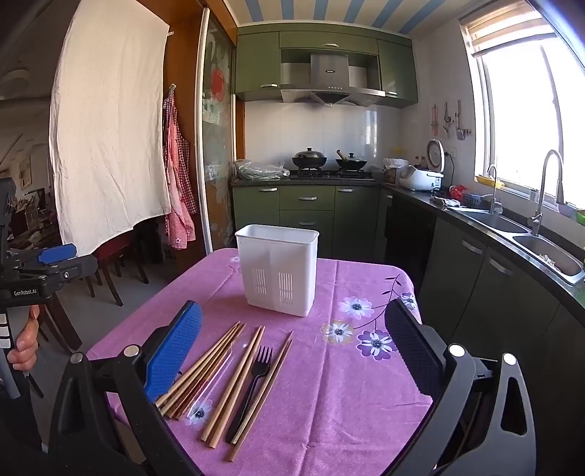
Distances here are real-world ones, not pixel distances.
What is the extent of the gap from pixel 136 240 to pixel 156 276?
407 mm

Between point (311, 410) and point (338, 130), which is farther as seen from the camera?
point (338, 130)

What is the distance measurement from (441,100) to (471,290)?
5.428 feet

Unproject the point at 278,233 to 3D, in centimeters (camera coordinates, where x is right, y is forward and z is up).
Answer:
(-2.3, 42.7, 1.5)

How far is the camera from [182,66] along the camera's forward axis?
3.299 feet

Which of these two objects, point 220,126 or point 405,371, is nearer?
point 405,371

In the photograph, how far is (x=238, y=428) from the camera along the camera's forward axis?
205mm

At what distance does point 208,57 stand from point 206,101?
0.352 meters

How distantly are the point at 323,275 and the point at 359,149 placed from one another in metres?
2.035

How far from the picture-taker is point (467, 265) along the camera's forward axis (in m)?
0.726

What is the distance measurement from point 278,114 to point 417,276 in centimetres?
198.2

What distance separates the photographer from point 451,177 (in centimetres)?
139.9

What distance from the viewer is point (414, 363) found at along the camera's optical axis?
71mm

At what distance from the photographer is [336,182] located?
1.802 metres

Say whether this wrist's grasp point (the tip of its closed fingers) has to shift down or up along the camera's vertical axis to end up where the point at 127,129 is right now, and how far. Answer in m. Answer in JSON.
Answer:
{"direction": "up", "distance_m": 0.651}

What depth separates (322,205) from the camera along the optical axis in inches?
74.01

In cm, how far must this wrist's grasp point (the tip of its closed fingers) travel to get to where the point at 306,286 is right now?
26.2

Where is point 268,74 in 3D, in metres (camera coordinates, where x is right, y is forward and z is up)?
(-0.193, 1.605, 1.497)

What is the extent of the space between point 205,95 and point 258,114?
0.978 meters

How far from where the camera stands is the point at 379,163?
221.4cm

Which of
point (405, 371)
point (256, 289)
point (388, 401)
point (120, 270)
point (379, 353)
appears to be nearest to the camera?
point (388, 401)

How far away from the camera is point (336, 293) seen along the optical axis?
1.604 feet

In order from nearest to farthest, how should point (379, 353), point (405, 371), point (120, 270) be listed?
point (405, 371)
point (379, 353)
point (120, 270)

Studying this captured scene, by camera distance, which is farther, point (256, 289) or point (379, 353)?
point (256, 289)

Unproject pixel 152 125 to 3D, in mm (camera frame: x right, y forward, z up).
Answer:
(-861, 1076, 725)

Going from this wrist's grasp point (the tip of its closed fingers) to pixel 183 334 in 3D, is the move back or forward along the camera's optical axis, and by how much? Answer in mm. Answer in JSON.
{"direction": "back", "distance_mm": 42}

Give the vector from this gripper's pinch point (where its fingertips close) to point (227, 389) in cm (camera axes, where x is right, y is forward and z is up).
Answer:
(-9.1, 13.1, -17.2)
